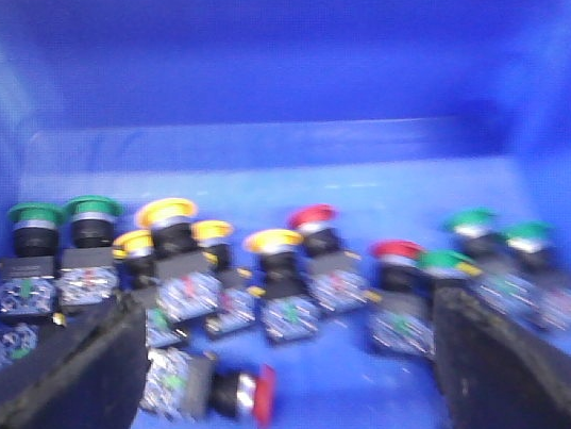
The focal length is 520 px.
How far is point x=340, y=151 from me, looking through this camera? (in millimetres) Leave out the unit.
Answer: 438
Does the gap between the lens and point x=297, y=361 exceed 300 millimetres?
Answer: yep
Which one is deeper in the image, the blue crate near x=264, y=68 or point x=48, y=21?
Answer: blue crate near x=264, y=68
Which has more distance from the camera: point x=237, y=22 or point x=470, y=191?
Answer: point x=470, y=191
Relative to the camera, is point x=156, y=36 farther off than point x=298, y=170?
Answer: nope
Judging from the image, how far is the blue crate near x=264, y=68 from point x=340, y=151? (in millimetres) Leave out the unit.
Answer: 99
